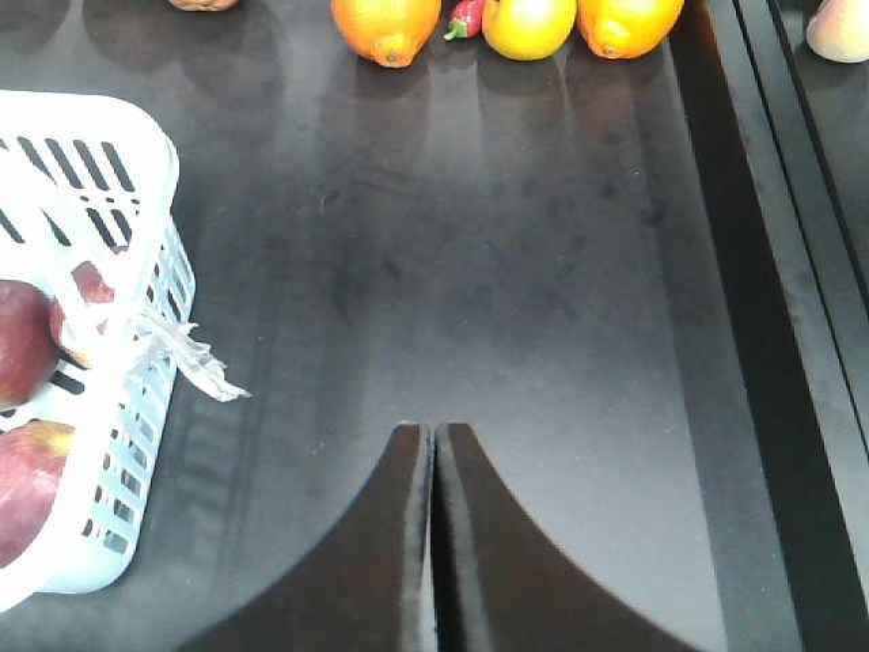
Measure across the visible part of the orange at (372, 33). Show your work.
True size ≈ 7.8 cm
Opposite edges: (341, 33), (431, 33)
Apparent size = 431 - 341 = 90 px
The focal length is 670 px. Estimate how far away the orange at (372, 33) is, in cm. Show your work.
Depth = focal length * true size / apparent size = 670 * 7.8 / 90 = 58.1 cm
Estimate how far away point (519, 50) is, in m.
0.60
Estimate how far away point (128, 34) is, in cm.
63.1
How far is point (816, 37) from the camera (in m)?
0.64
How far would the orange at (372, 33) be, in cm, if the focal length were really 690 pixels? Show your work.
Depth = focal length * true size / apparent size = 690 * 7.8 / 90 = 59.8 cm
